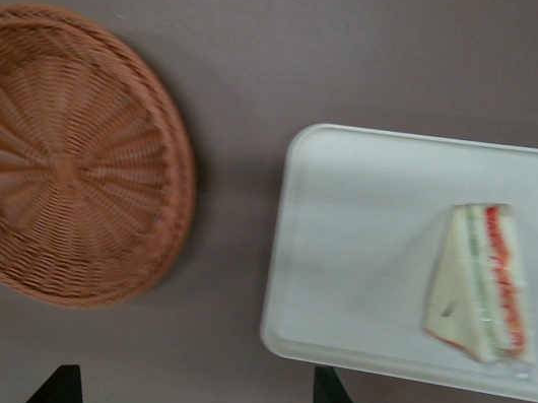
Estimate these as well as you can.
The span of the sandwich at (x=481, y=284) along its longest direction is 144 millimetres.
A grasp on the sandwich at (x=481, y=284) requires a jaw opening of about 90 millimetres.
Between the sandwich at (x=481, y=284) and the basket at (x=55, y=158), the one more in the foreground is the sandwich.
